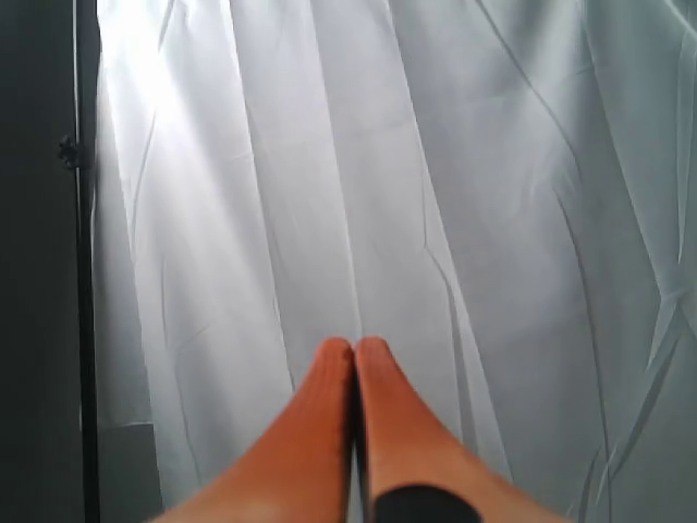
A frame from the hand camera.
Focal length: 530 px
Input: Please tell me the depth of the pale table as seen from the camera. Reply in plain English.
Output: I'd need a view that shows the pale table, and this one doesn't.
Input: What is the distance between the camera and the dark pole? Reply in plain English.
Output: It's 747 mm away.
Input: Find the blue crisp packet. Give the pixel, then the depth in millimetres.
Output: I can't see the blue crisp packet here.
